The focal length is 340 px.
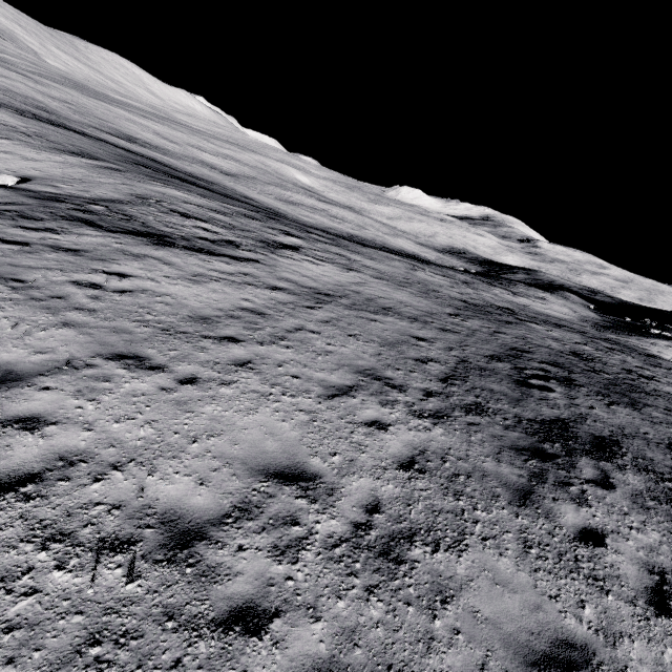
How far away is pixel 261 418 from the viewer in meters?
6.29

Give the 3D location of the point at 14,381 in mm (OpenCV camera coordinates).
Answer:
(-5182, 735, 5410)

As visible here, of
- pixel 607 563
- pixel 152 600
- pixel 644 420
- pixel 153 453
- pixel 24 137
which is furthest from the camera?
pixel 24 137

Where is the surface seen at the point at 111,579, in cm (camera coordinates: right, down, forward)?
(-242, 263, 363)

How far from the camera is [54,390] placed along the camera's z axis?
5465mm

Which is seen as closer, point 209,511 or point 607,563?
point 209,511

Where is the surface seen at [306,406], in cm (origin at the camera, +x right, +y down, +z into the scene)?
(-62, 147, 695)

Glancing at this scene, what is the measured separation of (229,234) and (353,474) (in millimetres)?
14435

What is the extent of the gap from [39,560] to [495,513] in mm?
6371

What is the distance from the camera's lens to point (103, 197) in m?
16.3

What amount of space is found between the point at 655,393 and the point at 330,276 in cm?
1522

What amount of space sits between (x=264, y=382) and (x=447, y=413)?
14.9ft

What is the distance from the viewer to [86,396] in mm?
5547

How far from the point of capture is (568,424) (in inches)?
367

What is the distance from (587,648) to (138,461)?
6500 mm

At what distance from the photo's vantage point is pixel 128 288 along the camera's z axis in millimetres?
9078

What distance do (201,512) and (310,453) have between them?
1.99 m

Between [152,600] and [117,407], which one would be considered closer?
[152,600]

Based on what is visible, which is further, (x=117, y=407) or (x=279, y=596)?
(x=117, y=407)

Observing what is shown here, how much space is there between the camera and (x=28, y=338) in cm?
636

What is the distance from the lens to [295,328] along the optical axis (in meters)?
10.0

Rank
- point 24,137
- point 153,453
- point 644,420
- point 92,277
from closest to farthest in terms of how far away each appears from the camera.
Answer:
point 153,453 → point 92,277 → point 644,420 → point 24,137

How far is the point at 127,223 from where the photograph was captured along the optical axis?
13906 millimetres
